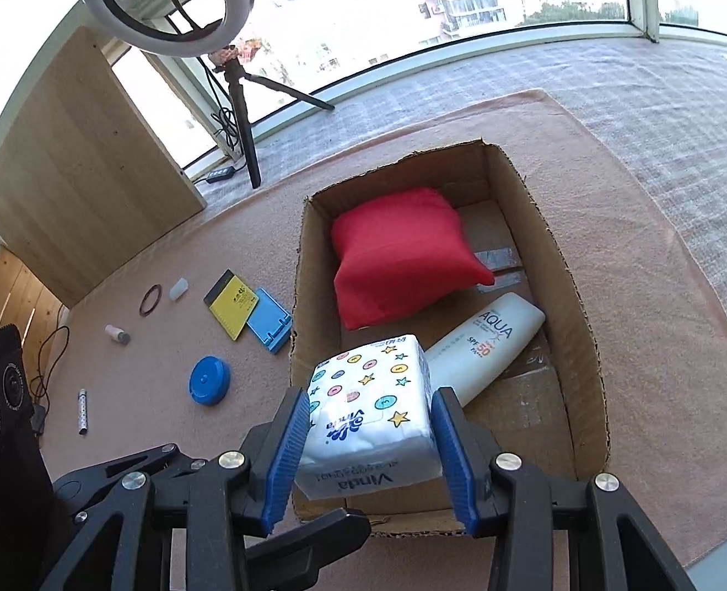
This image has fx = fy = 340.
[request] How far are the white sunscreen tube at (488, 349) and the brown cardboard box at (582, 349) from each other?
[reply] About 2.3in.
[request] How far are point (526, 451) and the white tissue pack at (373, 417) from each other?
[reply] About 5.1in.
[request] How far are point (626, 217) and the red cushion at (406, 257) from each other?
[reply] About 8.2in.
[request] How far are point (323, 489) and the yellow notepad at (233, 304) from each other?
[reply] About 10.9in.
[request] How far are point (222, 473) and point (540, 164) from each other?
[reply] About 14.0in.
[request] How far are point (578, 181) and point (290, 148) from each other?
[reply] About 16.4in.
